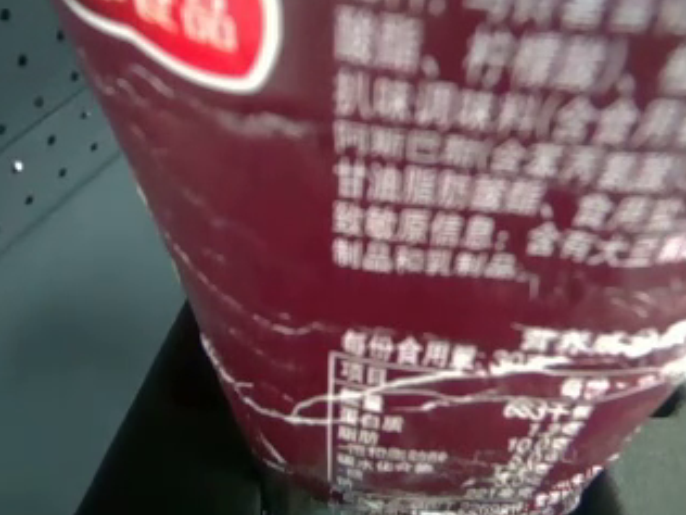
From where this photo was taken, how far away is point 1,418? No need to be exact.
0.42 m.
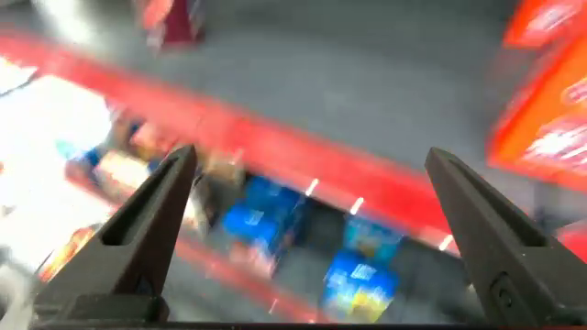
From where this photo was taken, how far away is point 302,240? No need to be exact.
0.61 m.
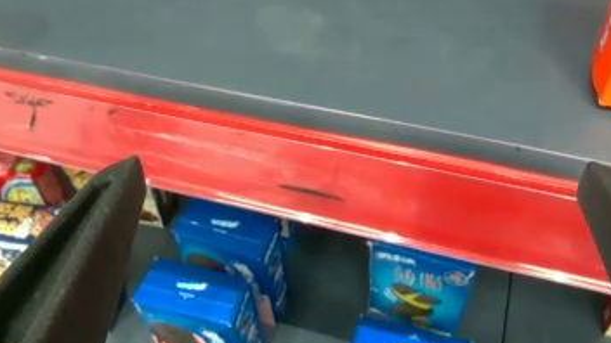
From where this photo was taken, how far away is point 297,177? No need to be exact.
0.23 m.
